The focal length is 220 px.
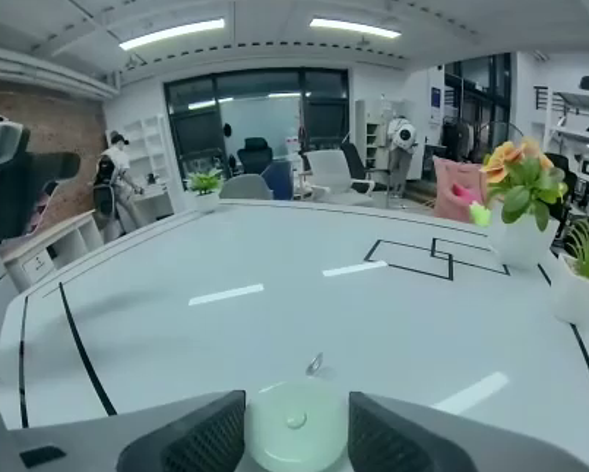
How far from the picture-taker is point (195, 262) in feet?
0.929

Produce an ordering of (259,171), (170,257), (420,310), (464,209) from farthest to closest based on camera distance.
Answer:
(259,171) > (464,209) > (170,257) > (420,310)

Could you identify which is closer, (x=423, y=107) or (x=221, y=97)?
(x=221, y=97)

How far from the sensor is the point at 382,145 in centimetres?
416.0

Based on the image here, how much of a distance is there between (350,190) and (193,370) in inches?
99.03

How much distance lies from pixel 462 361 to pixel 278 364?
12.7 centimetres

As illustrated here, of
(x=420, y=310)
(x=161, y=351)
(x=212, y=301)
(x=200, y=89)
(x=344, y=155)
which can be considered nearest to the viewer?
(x=161, y=351)

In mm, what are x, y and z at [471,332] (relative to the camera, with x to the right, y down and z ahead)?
(139, 68, 132)

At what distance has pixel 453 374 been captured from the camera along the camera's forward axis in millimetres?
103

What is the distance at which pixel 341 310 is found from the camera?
17.2 centimetres

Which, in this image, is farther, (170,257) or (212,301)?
(170,257)

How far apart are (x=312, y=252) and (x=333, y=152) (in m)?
2.282

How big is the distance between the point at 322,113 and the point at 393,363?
506.4 cm

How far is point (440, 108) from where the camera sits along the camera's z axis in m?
4.628

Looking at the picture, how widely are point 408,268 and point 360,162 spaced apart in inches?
101.63

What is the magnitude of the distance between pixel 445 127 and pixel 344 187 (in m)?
4.607

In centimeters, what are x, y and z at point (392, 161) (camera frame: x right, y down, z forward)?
(174.6, -140.0, 385.1)

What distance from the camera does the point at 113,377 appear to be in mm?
115

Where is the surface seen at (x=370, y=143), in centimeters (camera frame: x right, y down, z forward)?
(151.2, -190.7, 435.8)

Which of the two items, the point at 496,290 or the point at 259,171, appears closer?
the point at 496,290

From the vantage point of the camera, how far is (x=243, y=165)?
2955mm

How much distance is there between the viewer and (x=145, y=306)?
199mm

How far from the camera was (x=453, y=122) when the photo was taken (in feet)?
15.408
